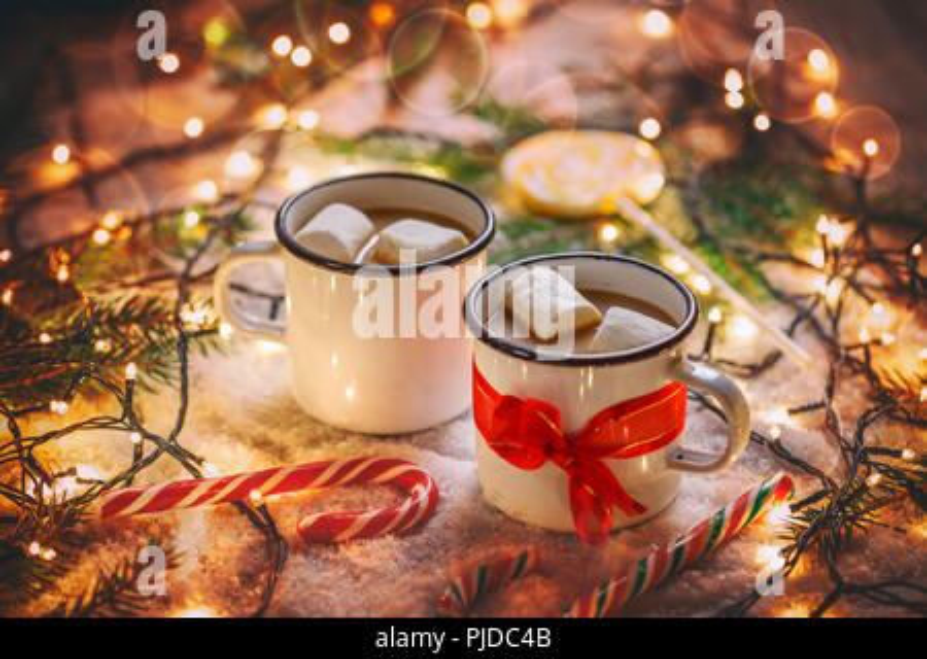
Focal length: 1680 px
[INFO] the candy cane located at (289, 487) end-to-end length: 13 cm
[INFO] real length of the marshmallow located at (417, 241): 4 cm
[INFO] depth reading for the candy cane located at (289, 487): 66 cm
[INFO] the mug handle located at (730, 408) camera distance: 62 cm
